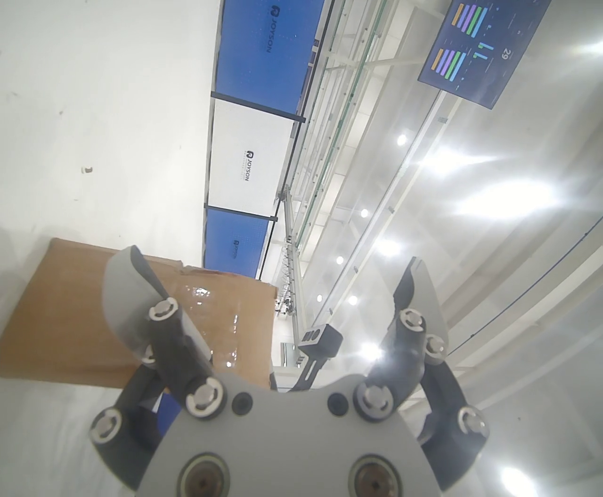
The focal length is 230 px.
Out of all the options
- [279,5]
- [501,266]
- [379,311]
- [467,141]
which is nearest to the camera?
[279,5]

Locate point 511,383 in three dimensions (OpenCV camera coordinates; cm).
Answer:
(469.7, 290.4, 443.3)

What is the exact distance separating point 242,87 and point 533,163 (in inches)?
175.94

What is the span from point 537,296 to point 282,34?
232.97 inches

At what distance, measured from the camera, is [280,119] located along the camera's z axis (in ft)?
8.91

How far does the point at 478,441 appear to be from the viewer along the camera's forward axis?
60 mm

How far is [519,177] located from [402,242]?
7.750ft

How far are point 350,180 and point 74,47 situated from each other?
250.47 inches

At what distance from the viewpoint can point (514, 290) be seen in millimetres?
4272

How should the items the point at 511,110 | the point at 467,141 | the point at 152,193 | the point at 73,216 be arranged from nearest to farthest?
the point at 73,216 → the point at 152,193 → the point at 511,110 → the point at 467,141

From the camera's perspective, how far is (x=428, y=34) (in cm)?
329.4

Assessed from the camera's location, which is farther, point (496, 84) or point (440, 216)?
point (440, 216)

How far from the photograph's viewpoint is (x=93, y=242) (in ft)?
0.57

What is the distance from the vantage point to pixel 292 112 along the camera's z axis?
8.764 feet

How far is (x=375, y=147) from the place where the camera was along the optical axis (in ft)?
17.26

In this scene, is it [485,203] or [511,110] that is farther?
[485,203]

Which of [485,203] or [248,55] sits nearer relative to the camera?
[248,55]

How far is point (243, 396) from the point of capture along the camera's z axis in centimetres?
6.2

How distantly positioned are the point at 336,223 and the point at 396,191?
2071 millimetres

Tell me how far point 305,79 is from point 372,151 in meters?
3.39

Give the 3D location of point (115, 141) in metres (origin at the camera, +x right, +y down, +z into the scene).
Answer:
(-0.145, -0.087, 0.176)

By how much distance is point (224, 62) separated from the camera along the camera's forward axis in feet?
7.93

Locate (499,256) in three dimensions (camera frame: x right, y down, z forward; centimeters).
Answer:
(416.1, 17.2, 434.5)
